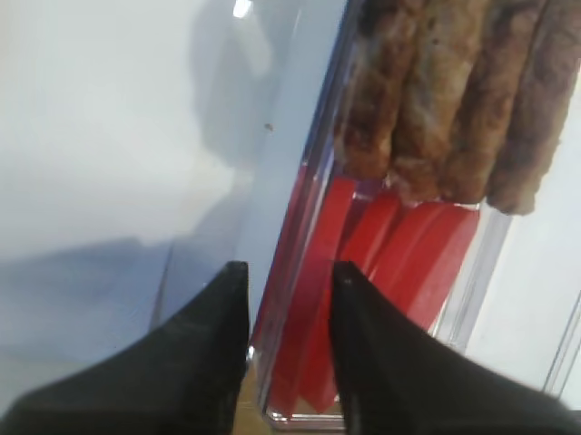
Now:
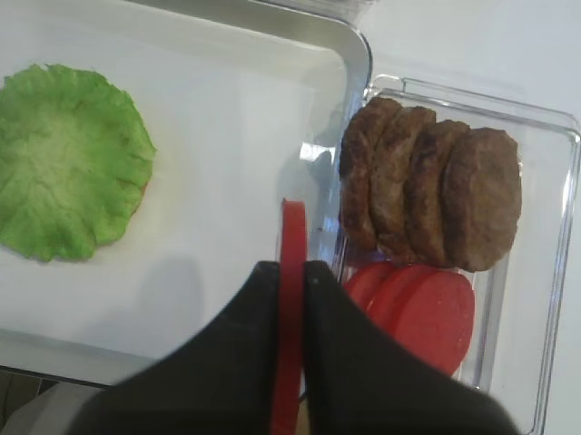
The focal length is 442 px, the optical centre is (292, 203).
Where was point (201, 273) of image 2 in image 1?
[45, 195]
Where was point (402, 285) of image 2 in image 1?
[416, 241]
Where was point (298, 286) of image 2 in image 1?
on the gripper
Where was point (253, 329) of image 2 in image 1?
on the gripper
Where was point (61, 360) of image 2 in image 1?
out of view
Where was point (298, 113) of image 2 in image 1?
out of view
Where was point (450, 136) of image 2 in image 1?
out of view
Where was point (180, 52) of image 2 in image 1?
out of view
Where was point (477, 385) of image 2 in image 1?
[453, 341]
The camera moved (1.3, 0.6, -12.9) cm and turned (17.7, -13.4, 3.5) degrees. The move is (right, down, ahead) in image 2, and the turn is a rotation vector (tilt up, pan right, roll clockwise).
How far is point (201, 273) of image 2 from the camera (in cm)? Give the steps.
In image 1: (45, 195)
Lens distortion: small
Without the rotation = (45, 195) rotated by (-17.7, 13.4, -3.5) degrees = (164, 341)
Parallax in y = 341 - 273 = 68 px
Pixels from centre = 341 - 203 = 138 px
Depth = (focal length * move down - pixels from centre * move ahead) / parallax = (442 * 0.6 - 138 * (-12.9)) / 68 = (265.2 - (-1780.2)) / 68 = 2045.4 / 68 = 30.1 cm
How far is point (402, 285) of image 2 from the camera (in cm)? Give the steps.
In image 1: (416, 241)
Lens distortion: small
Without the rotation = (416, 241) rotated by (-17.7, 13.4, -3.5) degrees = (562, 387)
Parallax in x = 562 - 402 = 160 px
Pixels from centre = 562 - 292 = 270 px
Depth = (focal length * move right - pixels from centre * move ahead) / parallax = (442 * 1.3 - 270 * (-12.9)) / 160 = (574.6 - (-3483)) / 160 = 4057.6 / 160 = 25.4 cm
